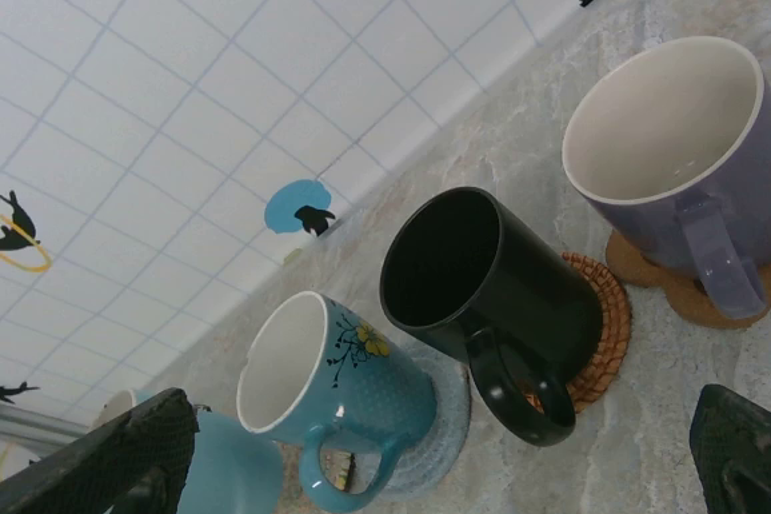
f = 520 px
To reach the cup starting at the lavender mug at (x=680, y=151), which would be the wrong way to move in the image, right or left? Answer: right
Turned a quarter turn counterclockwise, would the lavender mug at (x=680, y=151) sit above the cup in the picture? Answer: yes
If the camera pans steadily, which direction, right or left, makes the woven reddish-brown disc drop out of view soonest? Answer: left
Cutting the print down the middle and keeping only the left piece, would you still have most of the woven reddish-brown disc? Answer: no
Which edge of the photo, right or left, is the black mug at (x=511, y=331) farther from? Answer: left
